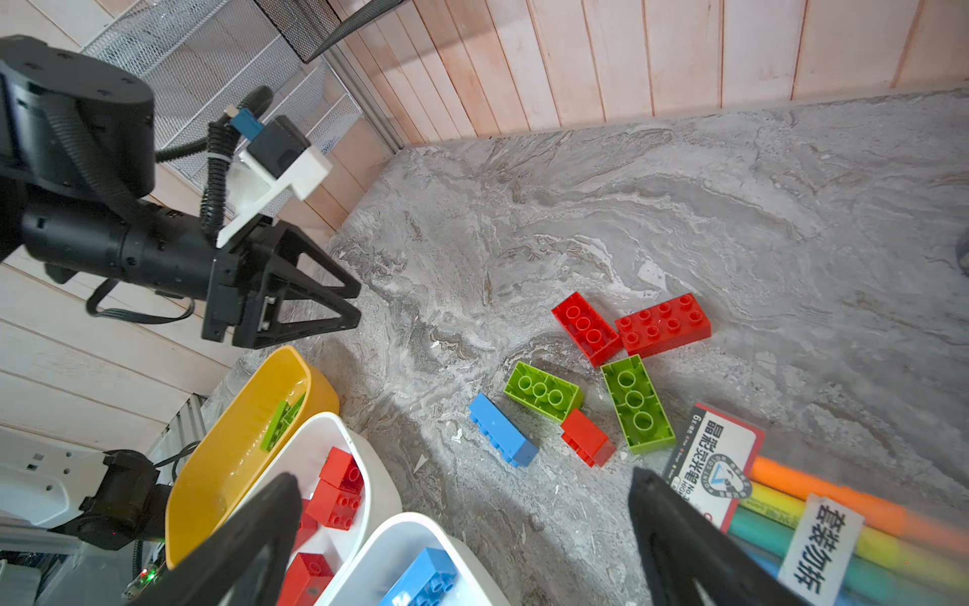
- true width of the lime green plastic brick @ (644, 421) (metres): 0.033
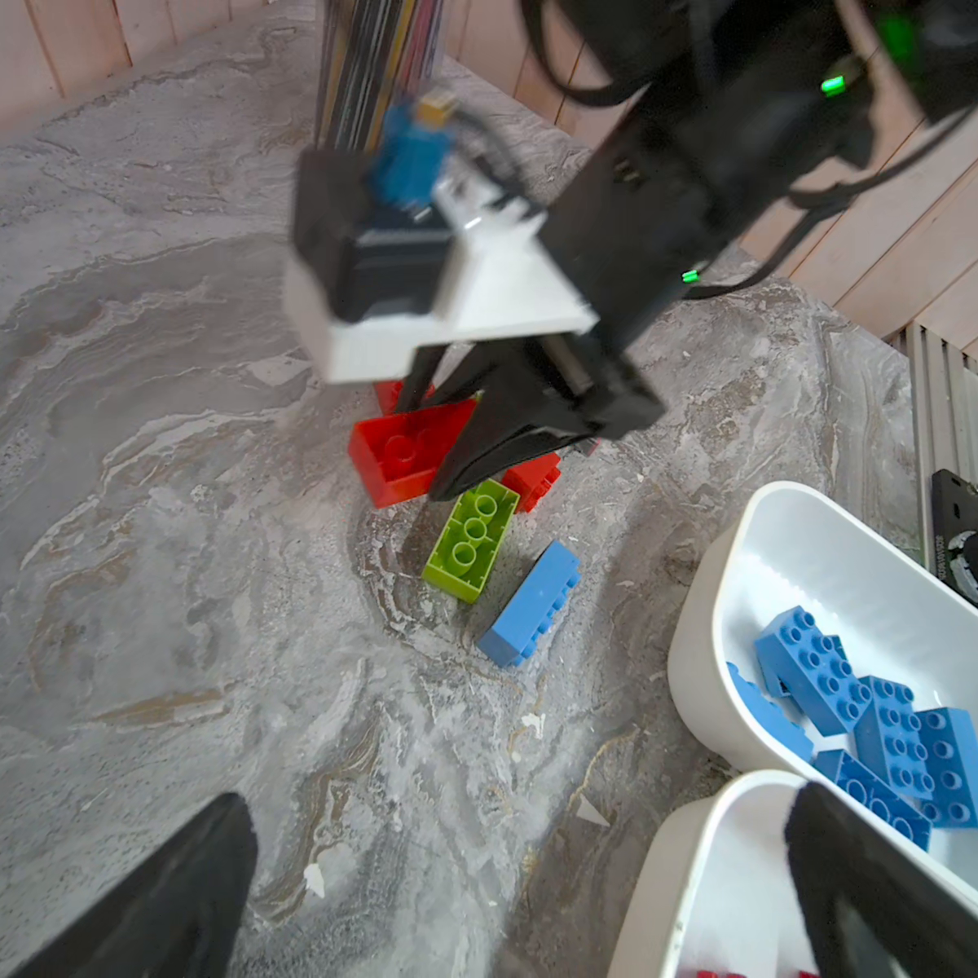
- true width of the small blue lego @ (808, 674) (metres): 0.045
